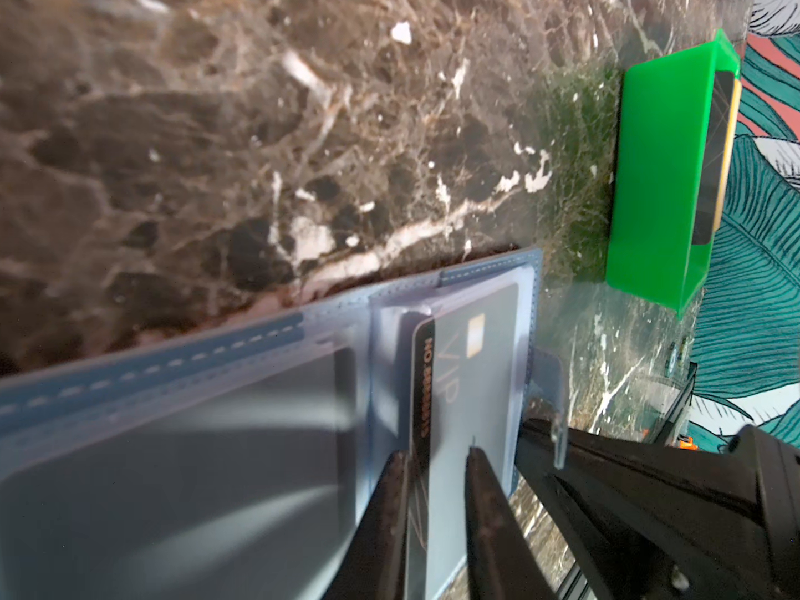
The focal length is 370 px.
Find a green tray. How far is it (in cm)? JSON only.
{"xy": [679, 90], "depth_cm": 17.4}
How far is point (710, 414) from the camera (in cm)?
63.7
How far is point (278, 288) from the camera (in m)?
0.076
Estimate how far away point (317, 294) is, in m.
0.083
